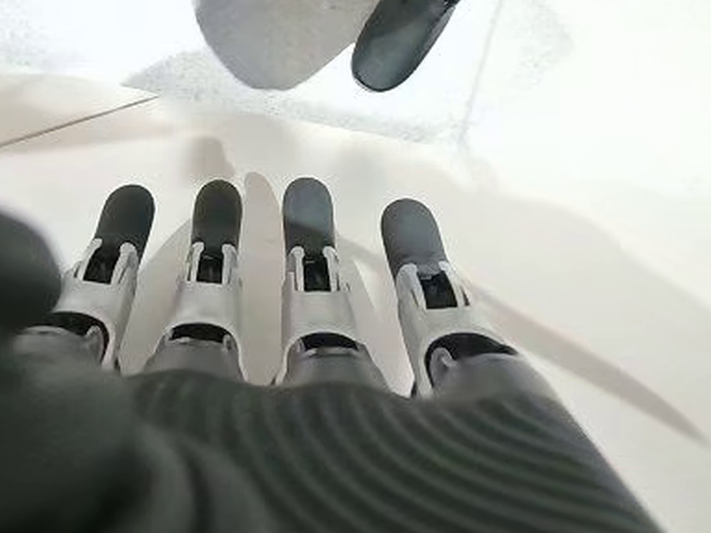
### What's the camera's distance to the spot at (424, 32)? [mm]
519 mm

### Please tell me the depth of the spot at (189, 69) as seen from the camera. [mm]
522 mm

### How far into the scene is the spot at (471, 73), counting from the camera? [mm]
564 mm

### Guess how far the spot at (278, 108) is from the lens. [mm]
547 mm

